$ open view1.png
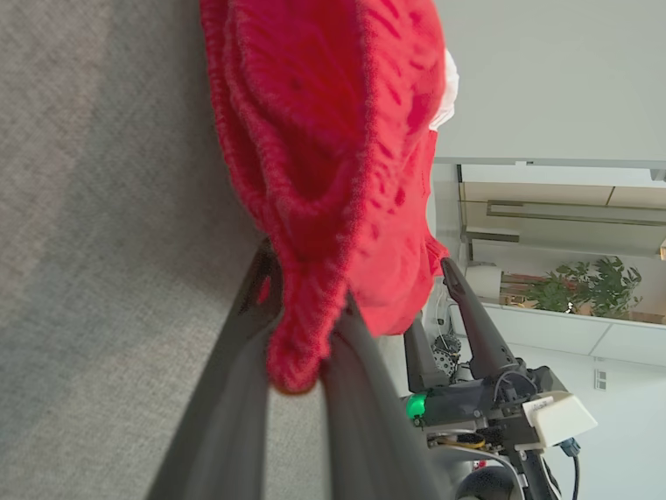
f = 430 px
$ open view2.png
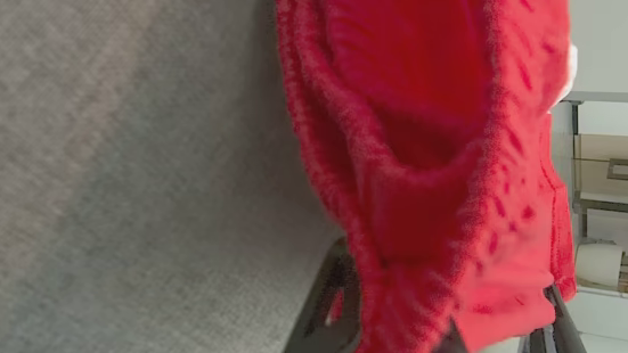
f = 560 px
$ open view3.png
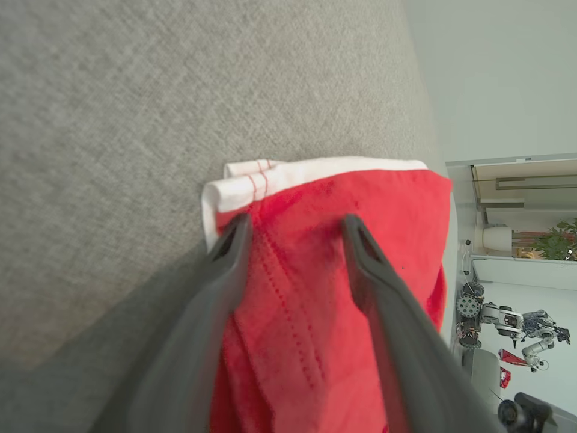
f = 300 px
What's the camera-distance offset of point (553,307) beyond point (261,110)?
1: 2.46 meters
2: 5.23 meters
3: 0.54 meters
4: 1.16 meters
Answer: 1: 2.46 meters
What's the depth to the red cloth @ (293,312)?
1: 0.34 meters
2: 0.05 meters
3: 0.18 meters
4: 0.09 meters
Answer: 4: 0.09 meters
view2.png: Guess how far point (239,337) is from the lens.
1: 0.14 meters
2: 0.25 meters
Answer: 1: 0.14 meters
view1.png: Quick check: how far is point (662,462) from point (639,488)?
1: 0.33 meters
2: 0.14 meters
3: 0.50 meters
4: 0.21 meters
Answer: 4: 0.21 meters
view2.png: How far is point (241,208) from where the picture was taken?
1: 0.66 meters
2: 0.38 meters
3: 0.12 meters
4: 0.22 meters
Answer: 3: 0.12 meters
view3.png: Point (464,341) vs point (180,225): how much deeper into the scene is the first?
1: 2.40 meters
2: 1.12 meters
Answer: 1: 2.40 meters
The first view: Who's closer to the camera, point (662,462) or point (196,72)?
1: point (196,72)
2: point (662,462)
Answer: 1: point (196,72)
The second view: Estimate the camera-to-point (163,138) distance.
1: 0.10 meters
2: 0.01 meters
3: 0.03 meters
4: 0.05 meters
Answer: 1: 0.10 meters
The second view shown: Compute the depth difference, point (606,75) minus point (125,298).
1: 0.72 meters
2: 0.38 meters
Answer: 1: 0.72 meters
